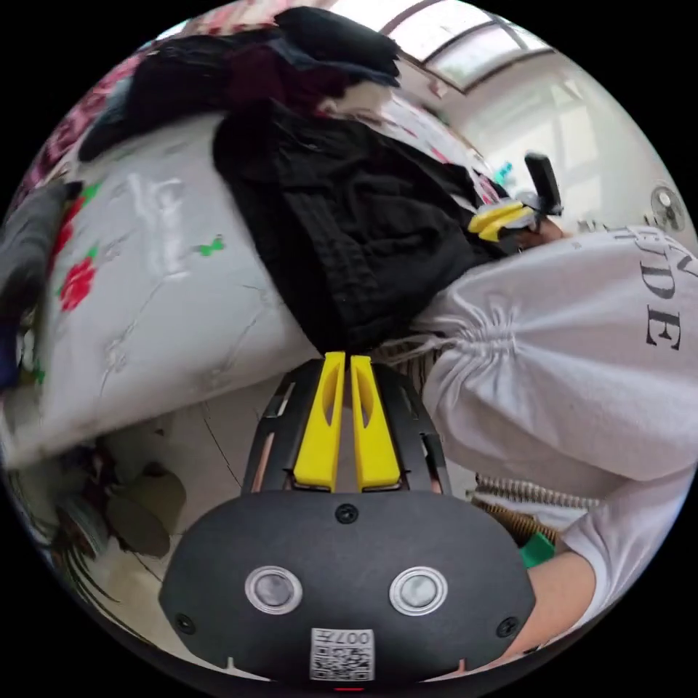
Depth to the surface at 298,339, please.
20.7 centimetres.
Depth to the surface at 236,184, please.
19.5 centimetres.
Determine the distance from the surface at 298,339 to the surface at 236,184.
24.2 centimetres.
